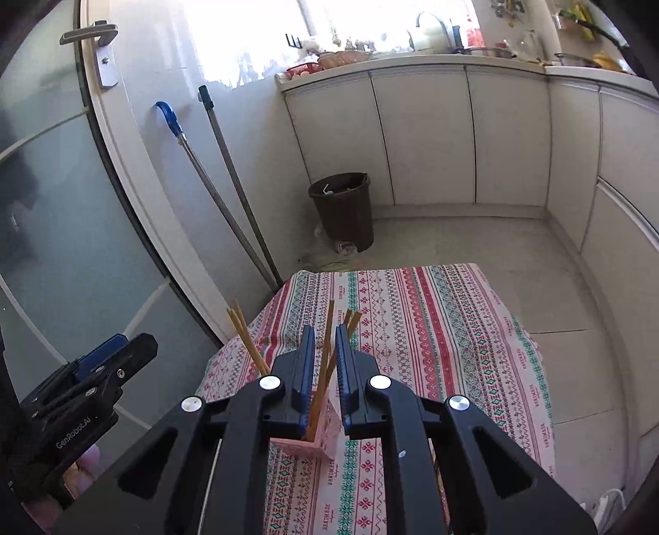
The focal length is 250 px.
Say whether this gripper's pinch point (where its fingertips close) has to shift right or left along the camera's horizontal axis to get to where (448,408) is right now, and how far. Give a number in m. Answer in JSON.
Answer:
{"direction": "right", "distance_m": 0.036}

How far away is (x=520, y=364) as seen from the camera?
0.30 metres

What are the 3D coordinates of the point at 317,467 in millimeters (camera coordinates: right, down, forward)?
(-10, 271, 275)

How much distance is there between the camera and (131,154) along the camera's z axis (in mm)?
305

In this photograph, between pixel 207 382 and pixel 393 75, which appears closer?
pixel 207 382

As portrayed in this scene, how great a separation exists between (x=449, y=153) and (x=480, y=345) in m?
0.89

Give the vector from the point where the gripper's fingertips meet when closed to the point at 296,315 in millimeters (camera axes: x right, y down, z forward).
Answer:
(-61, 54, 391)

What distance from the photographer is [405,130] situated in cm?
90.9

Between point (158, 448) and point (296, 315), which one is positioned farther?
point (296, 315)

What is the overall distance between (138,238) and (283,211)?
2.233ft

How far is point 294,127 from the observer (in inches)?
40.90

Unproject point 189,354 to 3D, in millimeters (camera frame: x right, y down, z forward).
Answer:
(-281, 170, 455)

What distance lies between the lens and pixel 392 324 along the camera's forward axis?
43.7 cm

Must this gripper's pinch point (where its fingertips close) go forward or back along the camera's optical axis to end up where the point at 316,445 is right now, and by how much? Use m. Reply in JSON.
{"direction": "forward", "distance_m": 0.092}

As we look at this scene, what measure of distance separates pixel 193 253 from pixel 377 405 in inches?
19.49

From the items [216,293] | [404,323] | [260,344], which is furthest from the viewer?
[216,293]

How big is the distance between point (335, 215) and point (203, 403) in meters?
0.95

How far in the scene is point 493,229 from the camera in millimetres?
974

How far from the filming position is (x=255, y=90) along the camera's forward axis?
0.77 metres

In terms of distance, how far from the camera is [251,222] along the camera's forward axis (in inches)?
27.57

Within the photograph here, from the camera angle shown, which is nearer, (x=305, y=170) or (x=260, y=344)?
(x=260, y=344)

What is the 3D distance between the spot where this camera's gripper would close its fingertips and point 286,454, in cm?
29.3

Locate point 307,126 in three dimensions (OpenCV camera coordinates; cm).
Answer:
(-8.2, -66.4, 102.3)

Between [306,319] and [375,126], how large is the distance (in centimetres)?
87.2

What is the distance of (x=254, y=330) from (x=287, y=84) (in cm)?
102.4

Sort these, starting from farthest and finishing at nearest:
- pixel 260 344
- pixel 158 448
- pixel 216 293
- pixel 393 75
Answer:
pixel 393 75 > pixel 216 293 > pixel 260 344 > pixel 158 448

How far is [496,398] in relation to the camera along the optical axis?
0.902 feet
